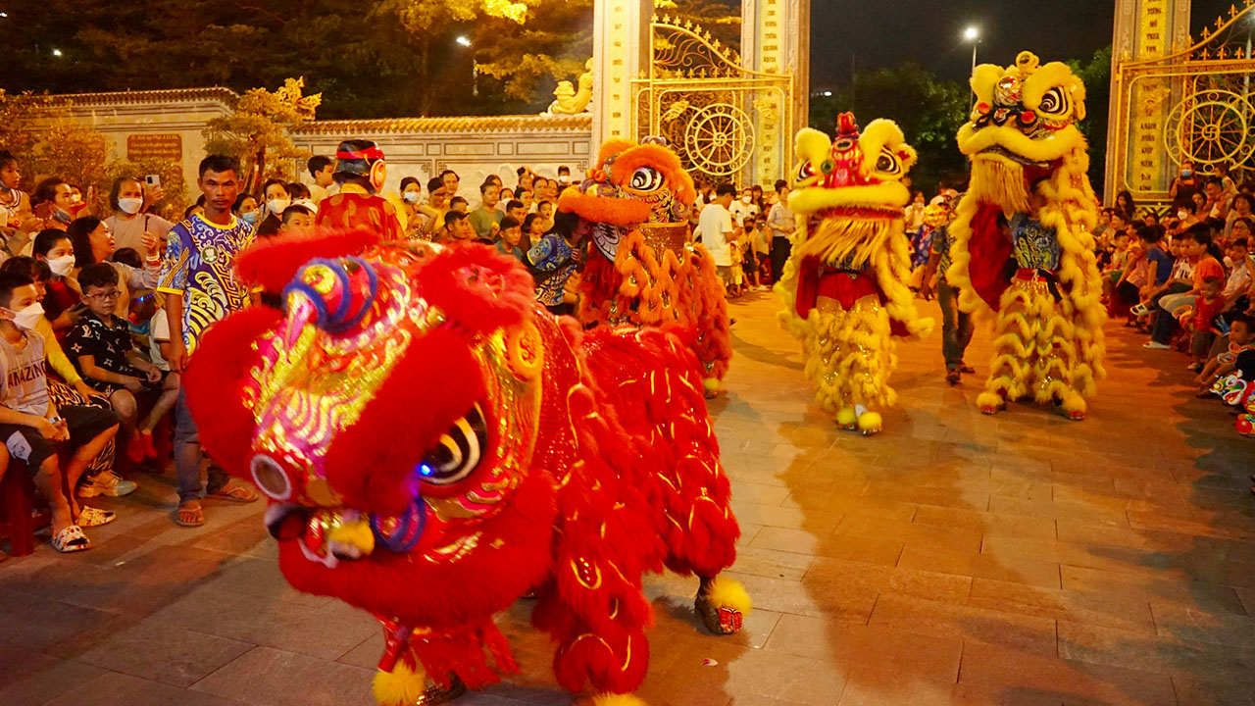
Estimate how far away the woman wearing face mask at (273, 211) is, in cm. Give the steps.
Edge pixels: (278, 179), (270, 236)
Real span ~ 38.8 cm
Span in the image = sqrt((278 - 270)**2 + (236 - 179)**2) = 58 px
Focal length ~ 1000 px
Depth = focal length * real span / span in the image = 1000 * 38.8 / 58 = 669.0 cm
